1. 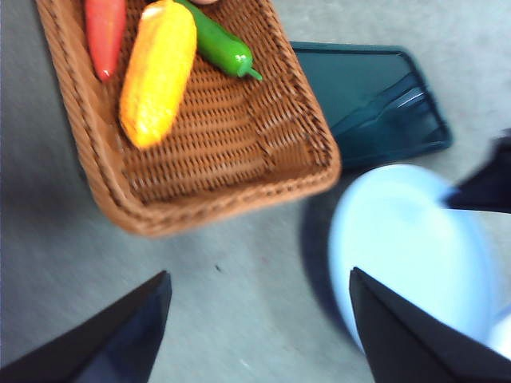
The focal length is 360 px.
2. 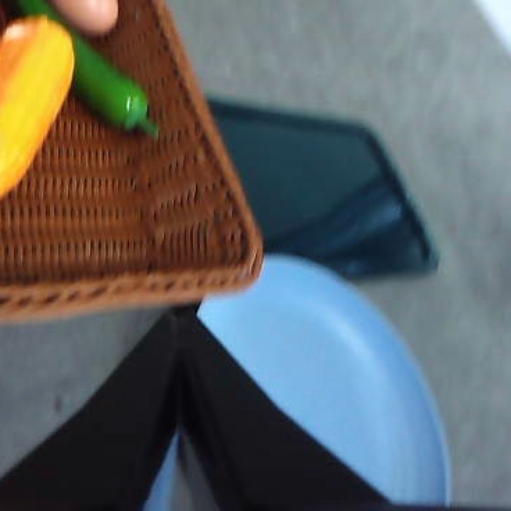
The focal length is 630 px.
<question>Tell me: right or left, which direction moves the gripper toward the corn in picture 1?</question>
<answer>Left</answer>
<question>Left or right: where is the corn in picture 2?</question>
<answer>Left</answer>
